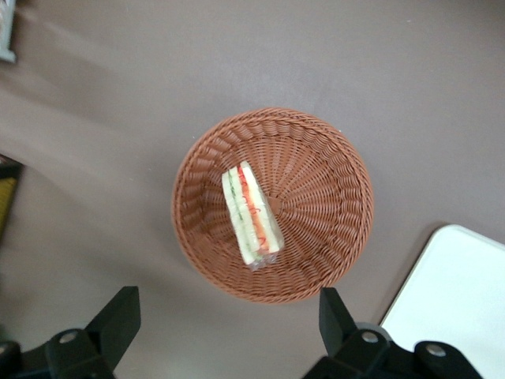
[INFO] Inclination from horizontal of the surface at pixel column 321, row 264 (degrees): 57
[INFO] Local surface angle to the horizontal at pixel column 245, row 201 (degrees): 43
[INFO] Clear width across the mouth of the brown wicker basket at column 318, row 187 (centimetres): 27.4
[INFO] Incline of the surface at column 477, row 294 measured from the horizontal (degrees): 0
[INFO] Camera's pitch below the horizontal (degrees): 80
